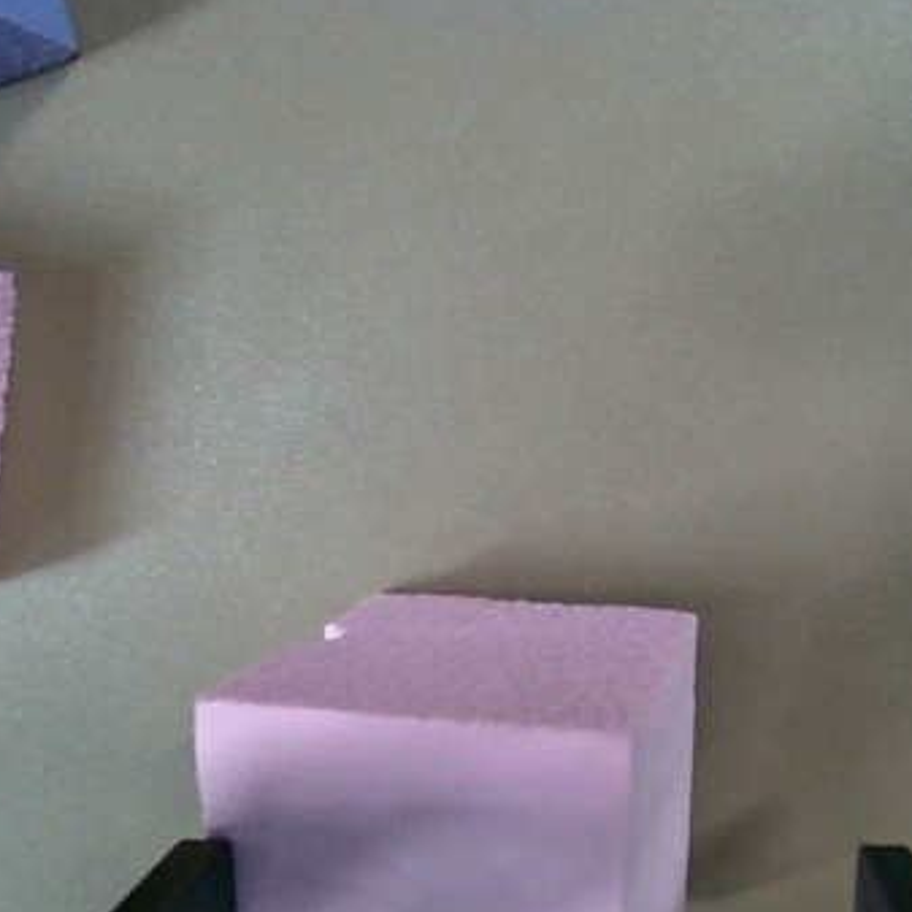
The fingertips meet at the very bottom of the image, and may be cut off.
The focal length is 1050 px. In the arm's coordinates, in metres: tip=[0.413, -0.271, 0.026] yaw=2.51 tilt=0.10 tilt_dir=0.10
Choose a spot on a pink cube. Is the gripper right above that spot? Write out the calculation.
Pink cube: at (442, 894)
Where the gripper would land: (548, 897)
Offset right in the image ~ -0.011 m
Offset up in the image ~ 0.015 m
Image right, in the arm's axes = (cos(yaw), sin(yaw)) = (cos(2.51), sin(2.51)) = (-0.807, 0.590)
Image up, in the arm's axes = (-sin(yaw), cos(yaw)) = (-0.590, -0.807)
Move = offset right * image right + offset up * image up = -0.011 * (-0.807, 0.590) + 0.015 * (-0.590, -0.807) = (0.000, -0.019) m
New position = tip + move = (0.413, -0.271) + (0.000, -0.019) = (0.413, -0.290) m
Length of the move = sqrt(0.000**2 + (-0.019)**2) = 0.019 m
Lined up (within 0.02 m)? 0.019 < 0.02, so yes
